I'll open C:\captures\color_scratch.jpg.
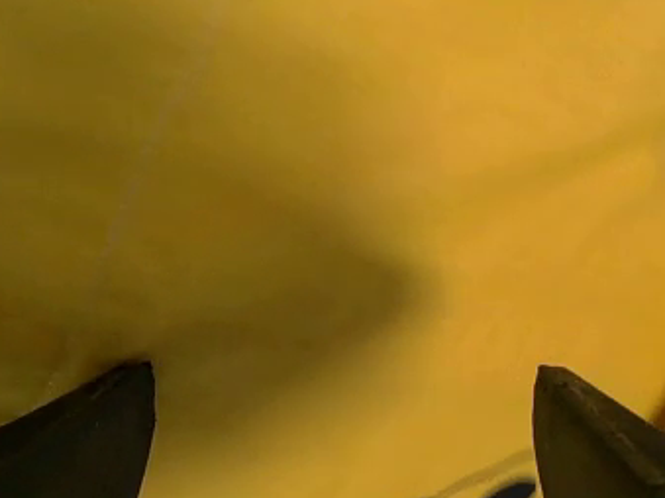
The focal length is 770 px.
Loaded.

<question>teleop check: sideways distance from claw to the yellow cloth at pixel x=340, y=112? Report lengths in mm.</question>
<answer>1 mm to the right.</answer>
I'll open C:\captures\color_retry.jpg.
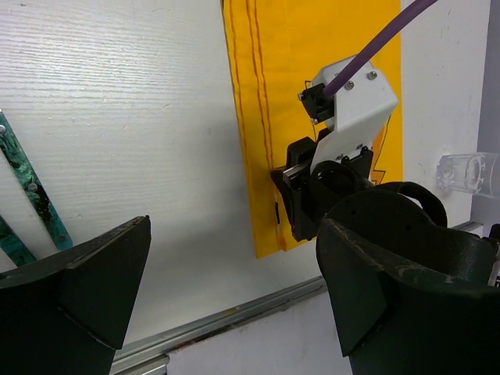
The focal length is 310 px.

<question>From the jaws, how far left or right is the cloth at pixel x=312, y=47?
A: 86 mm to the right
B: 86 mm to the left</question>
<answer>A: 86 mm to the right</answer>
